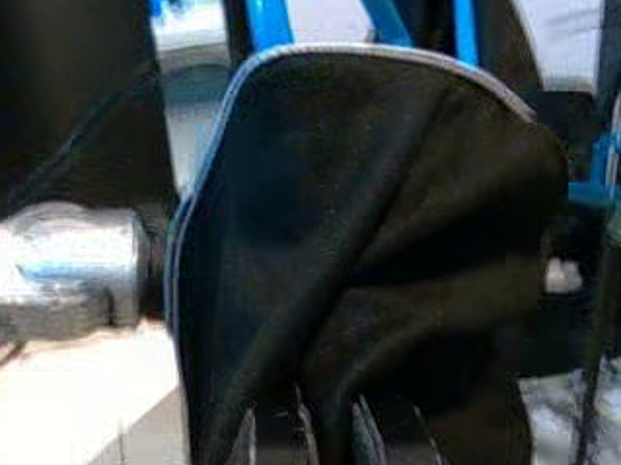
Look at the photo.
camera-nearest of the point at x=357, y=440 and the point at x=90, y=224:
point at x=357, y=440
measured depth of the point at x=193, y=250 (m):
0.13
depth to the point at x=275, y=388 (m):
0.10
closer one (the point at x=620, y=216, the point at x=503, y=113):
point at x=503, y=113
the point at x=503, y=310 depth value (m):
0.12
